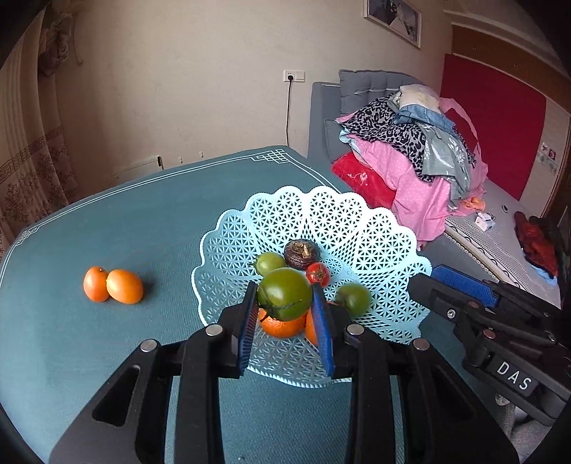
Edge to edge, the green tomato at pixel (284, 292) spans 3 centimeters.
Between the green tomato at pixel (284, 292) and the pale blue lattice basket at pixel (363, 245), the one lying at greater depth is the pale blue lattice basket.
